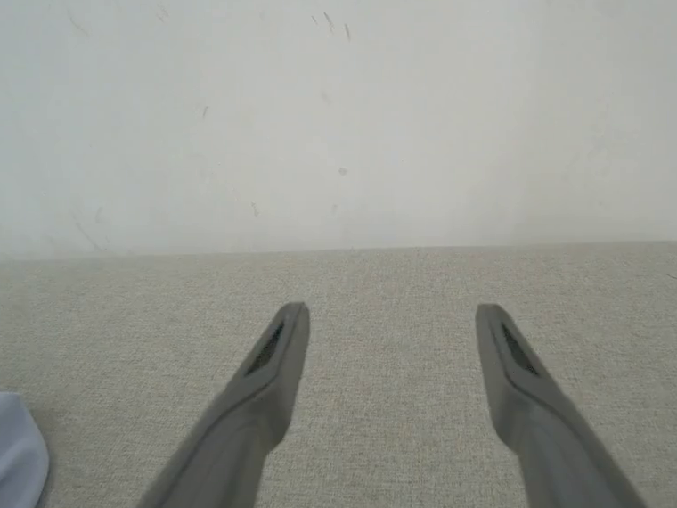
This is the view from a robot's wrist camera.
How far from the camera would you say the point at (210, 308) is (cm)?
Depth: 38.0 cm.
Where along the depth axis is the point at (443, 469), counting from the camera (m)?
That's 0.221 m.
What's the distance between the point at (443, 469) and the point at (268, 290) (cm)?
Just about 22.3 cm.
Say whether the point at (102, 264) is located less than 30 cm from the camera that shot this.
no
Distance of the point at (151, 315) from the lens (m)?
About 0.379 m.
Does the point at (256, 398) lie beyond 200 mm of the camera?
no
